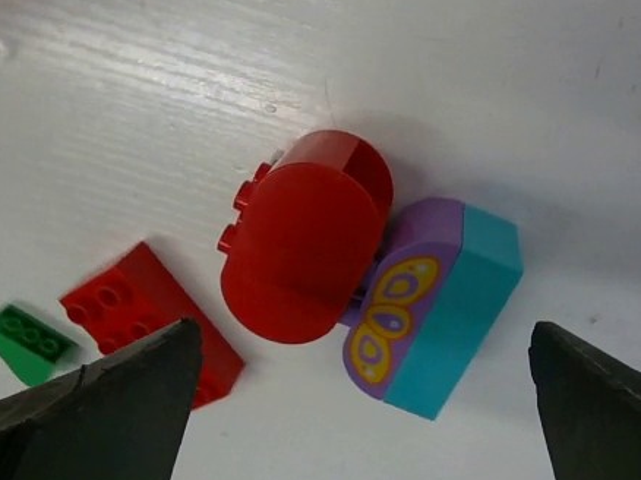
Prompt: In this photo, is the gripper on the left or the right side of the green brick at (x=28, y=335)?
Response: right

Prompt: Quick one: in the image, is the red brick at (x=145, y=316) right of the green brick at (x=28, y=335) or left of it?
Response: right

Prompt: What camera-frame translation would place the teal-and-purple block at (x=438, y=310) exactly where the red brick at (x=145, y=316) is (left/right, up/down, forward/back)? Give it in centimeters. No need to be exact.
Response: 10 to the left, 0 down, 3 forward

